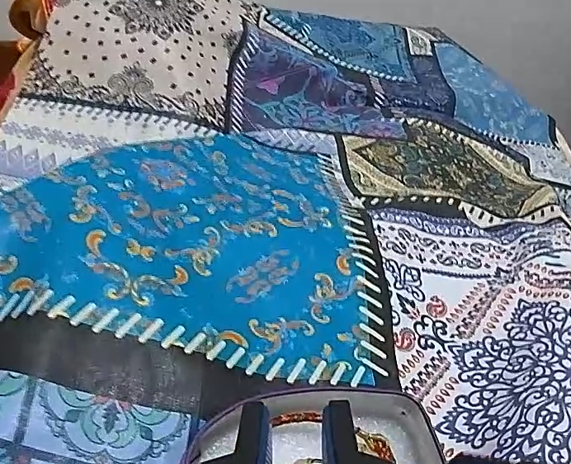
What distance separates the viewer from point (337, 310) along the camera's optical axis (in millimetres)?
260

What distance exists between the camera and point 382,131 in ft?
1.618

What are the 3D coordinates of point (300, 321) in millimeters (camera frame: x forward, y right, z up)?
(250, 8, -44)

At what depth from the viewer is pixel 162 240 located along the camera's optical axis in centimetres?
25.4

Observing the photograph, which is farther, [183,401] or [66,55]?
[66,55]

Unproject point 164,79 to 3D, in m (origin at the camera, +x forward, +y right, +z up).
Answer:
(0.494, -0.123, 0.157)

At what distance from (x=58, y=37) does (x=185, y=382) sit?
0.446 metres

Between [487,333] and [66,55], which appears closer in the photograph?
[487,333]

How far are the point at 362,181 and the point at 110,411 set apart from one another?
293 mm

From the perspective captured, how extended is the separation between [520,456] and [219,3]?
58.2 centimetres

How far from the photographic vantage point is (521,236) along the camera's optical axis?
34.0 cm

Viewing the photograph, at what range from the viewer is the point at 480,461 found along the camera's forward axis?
157mm

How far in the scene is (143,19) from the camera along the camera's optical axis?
1.660 feet

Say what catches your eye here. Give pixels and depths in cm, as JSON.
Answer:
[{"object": "tray", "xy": [425, 428], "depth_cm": 18.1}, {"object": "patchwork bedspread", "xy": [217, 253], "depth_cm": 26.8}]

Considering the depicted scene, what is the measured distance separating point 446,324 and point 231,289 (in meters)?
0.126

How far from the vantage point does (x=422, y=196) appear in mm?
374

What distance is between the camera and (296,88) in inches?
24.31

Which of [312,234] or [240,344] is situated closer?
[240,344]
